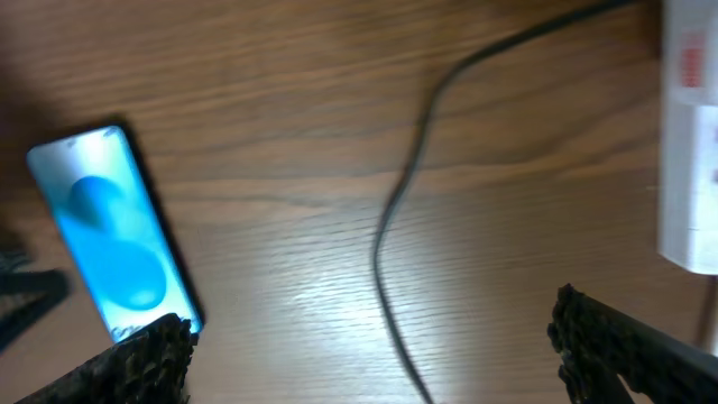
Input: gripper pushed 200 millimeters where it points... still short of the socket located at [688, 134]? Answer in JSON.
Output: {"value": false}
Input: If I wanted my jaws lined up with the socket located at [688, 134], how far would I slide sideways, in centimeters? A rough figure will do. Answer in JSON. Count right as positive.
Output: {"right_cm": 18}
